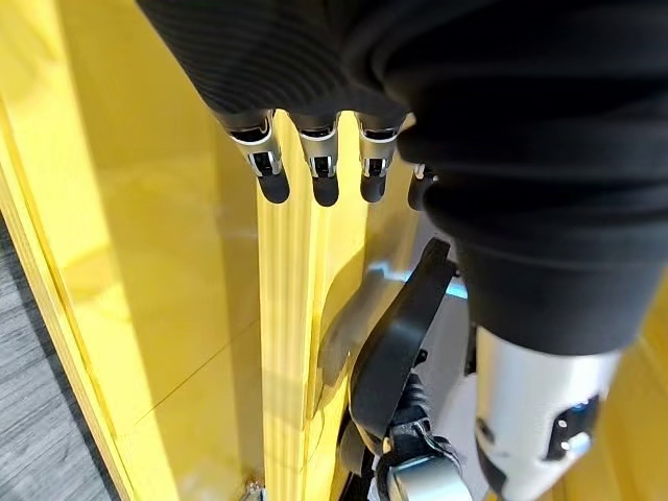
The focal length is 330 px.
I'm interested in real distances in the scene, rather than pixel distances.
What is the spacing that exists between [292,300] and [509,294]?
0.556 feet

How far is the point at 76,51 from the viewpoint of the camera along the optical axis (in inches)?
12.72

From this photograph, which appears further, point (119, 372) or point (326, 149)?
point (119, 372)

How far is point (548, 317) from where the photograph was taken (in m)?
0.060

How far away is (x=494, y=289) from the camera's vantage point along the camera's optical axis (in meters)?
0.065

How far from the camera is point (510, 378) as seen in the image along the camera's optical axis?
0.075 meters

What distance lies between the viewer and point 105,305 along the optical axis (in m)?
0.412

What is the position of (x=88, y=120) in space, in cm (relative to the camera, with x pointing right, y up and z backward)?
(-26.9, 15.8, -34.8)

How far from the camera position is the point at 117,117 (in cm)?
37.5

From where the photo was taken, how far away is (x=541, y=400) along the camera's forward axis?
0.241ft

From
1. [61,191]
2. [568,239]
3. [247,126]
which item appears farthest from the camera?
[61,191]

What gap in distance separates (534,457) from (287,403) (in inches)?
8.21

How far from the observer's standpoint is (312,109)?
0.085m

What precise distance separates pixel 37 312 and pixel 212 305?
241 millimetres

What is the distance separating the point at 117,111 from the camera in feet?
1.225

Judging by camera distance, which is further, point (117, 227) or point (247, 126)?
point (117, 227)

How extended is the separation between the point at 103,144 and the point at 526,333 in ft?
1.494

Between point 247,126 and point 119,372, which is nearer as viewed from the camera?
point 247,126

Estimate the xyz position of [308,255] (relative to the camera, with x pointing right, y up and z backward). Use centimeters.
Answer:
(-2.0, 0.9, -20.0)

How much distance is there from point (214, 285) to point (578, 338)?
60.4 centimetres

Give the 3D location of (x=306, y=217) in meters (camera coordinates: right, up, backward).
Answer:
(-0.020, 0.030, -0.189)

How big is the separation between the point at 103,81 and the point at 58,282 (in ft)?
0.732

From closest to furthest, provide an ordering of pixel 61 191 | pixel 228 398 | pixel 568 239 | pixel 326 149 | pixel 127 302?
pixel 568 239, pixel 326 149, pixel 61 191, pixel 127 302, pixel 228 398
